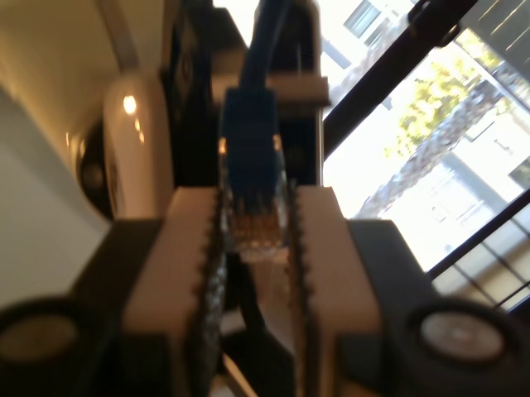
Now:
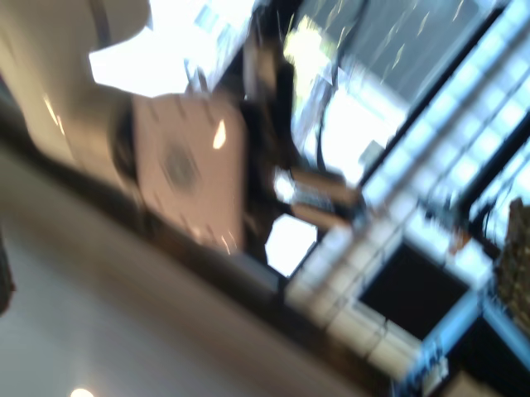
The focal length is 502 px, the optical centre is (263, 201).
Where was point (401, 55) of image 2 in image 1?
out of view
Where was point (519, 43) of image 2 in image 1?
out of view
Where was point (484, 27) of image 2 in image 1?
out of view
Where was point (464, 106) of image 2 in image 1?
out of view
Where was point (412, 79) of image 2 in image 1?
out of view
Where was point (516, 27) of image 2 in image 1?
out of view
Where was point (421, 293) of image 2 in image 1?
out of view
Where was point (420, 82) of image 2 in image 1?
out of view
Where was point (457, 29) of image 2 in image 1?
out of view
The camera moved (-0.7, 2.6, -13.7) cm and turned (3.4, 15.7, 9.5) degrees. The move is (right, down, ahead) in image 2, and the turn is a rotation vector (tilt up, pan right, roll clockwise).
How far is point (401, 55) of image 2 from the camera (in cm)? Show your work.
Match in image 1: out of view, so can't triangulate
Estimated depth ≈ 238.1 cm
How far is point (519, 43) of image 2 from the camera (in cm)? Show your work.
Match in image 1: out of view, so can't triangulate
Estimated depth ≈ 216.4 cm
